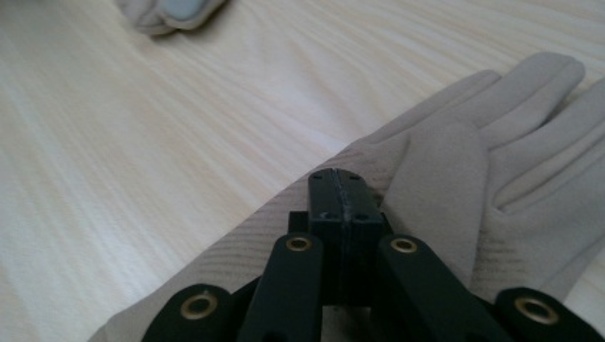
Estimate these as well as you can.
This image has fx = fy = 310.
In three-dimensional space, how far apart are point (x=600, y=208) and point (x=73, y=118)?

8.2 in

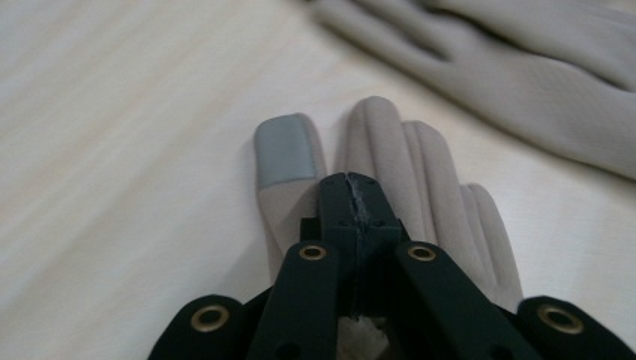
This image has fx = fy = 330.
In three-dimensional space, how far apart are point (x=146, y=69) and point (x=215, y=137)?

1.8 in

